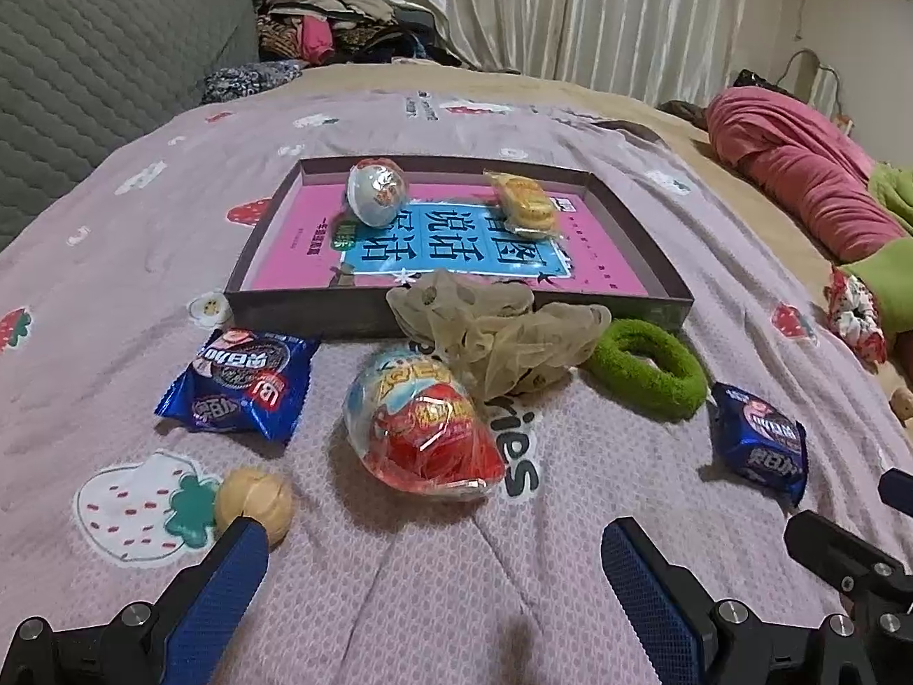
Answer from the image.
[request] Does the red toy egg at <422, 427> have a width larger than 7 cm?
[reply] Nope
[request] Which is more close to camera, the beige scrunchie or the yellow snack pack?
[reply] The beige scrunchie
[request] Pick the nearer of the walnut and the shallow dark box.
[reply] The walnut
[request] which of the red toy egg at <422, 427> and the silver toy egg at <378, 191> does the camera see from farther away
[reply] The silver toy egg
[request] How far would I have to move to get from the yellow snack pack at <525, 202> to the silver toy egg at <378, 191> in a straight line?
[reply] 11.8 cm
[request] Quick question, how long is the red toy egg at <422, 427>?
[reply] 6.9 cm
